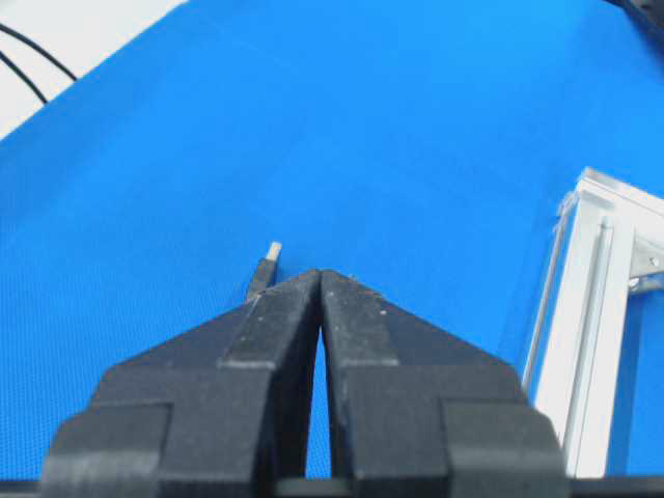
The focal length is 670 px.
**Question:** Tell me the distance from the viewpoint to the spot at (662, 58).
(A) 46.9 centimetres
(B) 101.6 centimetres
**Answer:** A

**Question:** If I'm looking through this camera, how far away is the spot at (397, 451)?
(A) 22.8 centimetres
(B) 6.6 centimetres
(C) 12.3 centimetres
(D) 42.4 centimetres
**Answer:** B

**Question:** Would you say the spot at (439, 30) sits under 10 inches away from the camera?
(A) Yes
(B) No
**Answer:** B

